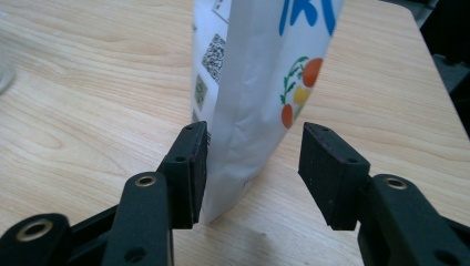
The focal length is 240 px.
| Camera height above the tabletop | 12.9 cm |
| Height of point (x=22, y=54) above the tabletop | 0.0 cm |
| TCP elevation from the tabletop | 4.2 cm |
